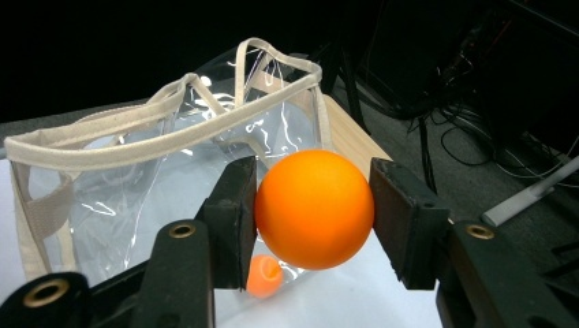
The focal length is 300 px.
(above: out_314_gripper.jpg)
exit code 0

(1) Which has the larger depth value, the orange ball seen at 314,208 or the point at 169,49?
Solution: the point at 169,49
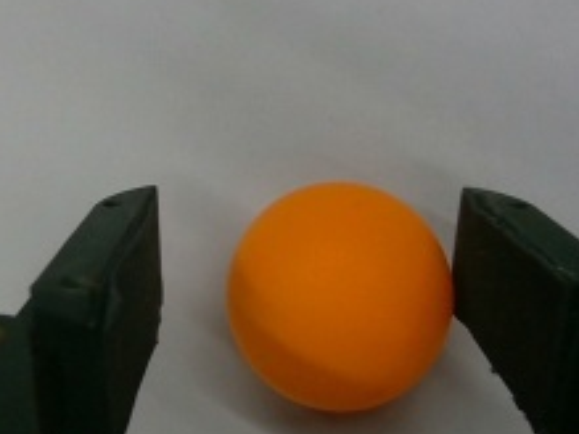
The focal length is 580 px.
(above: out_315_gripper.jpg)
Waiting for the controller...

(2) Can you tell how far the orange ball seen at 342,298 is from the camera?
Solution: 88 mm
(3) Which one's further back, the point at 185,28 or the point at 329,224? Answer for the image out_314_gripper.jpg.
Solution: the point at 185,28
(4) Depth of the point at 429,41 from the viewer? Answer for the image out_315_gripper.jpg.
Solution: 140 mm
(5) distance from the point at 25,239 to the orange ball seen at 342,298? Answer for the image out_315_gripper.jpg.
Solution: 75 mm
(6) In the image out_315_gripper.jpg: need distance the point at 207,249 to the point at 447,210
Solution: 54 mm
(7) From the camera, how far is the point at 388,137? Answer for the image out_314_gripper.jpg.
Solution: 1529 mm
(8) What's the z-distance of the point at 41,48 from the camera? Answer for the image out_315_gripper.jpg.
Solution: 135 mm
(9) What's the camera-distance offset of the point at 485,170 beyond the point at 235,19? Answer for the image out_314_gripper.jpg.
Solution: 206 mm
